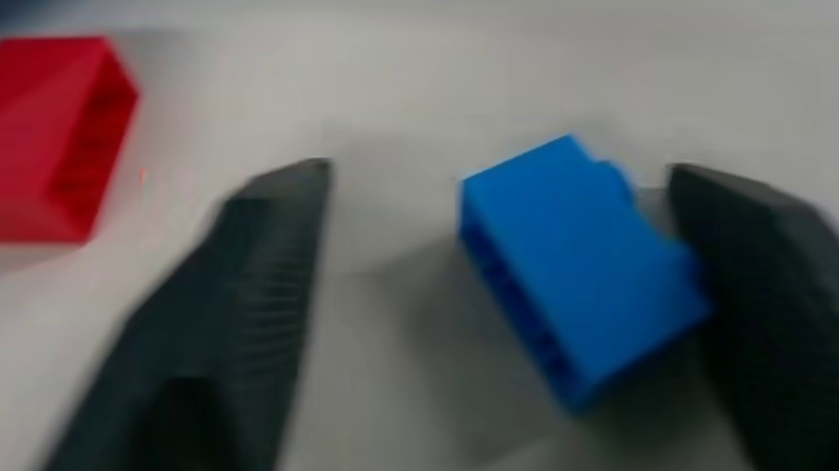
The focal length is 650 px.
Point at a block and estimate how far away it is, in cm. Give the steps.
Position in the image: (578, 265)
Opposite edges: (516, 158), (644, 357)
Apparent size = √((644 − 516)² + (357 − 158)²) = 237 px
True size ≈ 3.4 cm
Distance = focal length × true size / apparent size = 650 × 3.4 / 237 = 9.3 cm
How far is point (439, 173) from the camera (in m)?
0.117
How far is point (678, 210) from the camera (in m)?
0.105
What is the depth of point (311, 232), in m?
0.096
